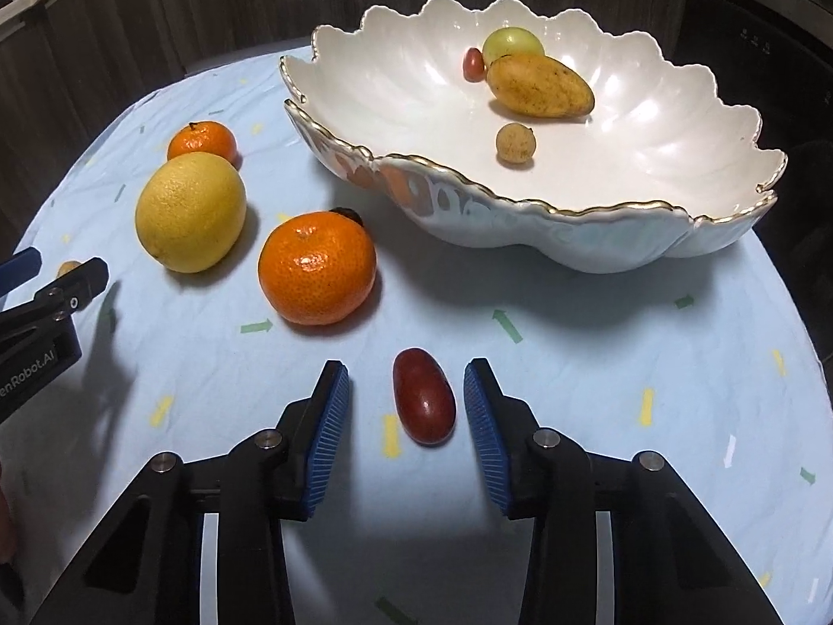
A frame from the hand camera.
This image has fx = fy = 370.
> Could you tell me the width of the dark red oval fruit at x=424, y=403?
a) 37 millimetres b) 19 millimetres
b)
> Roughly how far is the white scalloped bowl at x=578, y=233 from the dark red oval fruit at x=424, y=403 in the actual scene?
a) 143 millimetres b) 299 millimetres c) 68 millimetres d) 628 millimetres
c)
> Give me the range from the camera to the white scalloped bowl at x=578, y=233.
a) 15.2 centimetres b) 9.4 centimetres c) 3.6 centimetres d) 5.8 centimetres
b)
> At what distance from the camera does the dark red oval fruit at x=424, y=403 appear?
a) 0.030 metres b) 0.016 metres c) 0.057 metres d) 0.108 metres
d)
